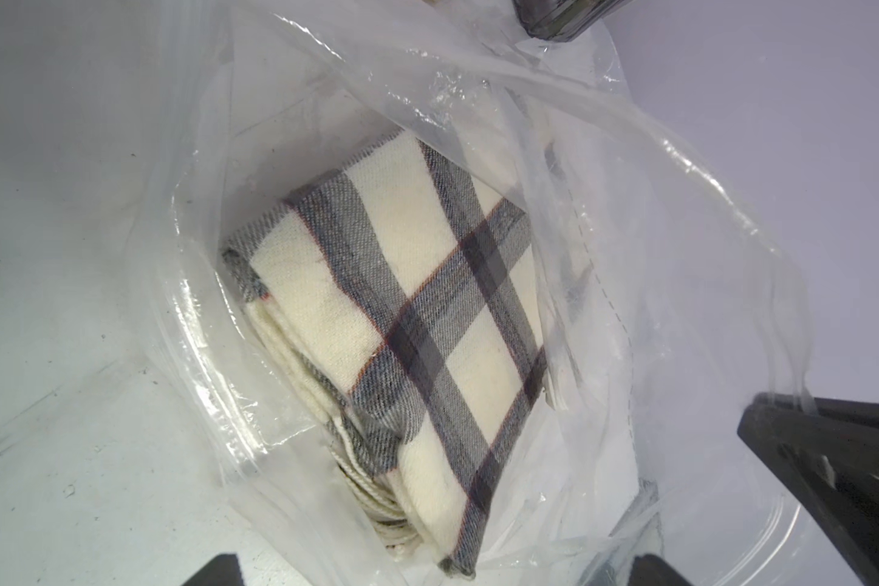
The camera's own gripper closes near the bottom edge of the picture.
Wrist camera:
How far should the hand move laterally to line up with the plaid scarf at (423, 303)? Measure in centimeters.

1.5 left

How much more must the gripper move forward for its fingers to be level with the plaid scarf at (423, 303)? Measure in centimeters. Leave out the unit.

19.7

